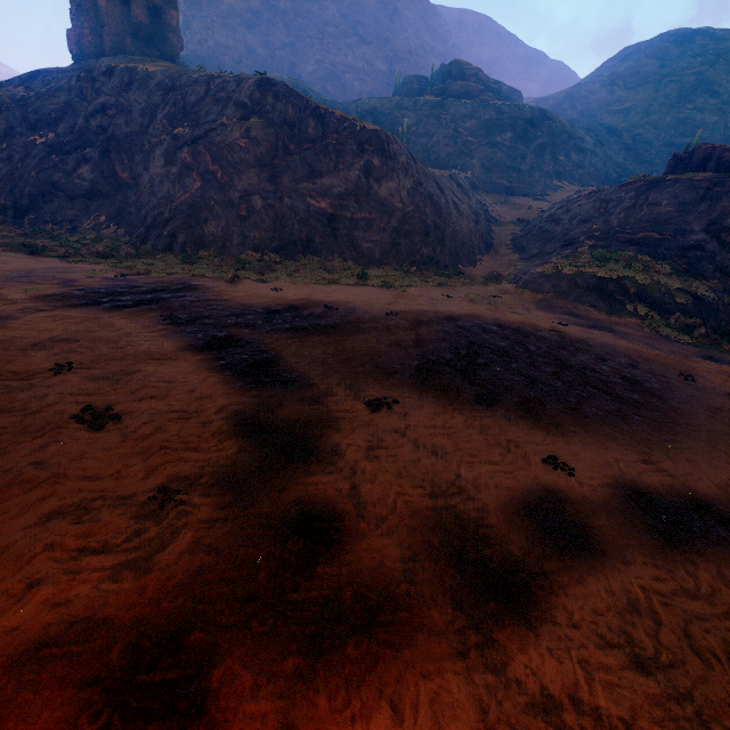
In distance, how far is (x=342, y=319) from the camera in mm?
13727

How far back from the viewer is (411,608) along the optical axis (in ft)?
13.2

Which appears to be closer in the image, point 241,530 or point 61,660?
point 61,660

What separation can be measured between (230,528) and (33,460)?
345 cm

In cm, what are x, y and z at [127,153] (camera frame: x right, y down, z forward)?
(-1889, -1680, 2898)

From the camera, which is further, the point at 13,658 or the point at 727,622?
the point at 727,622

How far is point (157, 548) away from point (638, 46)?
339ft

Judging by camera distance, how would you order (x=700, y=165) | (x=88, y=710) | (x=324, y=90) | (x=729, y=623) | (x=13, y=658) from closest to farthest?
(x=88, y=710)
(x=13, y=658)
(x=729, y=623)
(x=700, y=165)
(x=324, y=90)

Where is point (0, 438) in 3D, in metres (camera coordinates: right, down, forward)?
(-5.92, 1.20, 5.93)

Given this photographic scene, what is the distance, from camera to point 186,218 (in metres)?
23.6

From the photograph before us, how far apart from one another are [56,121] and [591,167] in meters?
64.1

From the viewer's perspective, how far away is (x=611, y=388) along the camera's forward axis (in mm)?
10133

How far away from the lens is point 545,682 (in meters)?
3.44

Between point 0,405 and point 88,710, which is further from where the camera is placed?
point 0,405

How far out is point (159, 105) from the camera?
31.0 metres

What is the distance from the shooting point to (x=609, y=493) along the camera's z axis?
5.97 meters

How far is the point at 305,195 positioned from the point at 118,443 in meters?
22.7

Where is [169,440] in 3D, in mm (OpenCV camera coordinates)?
(-3358, 1302, 6266)

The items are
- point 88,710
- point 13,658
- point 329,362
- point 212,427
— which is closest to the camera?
point 88,710

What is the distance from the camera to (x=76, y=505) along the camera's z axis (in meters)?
4.84

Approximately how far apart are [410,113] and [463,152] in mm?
11203

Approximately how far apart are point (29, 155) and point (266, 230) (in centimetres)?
2087

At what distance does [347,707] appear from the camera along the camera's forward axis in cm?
317
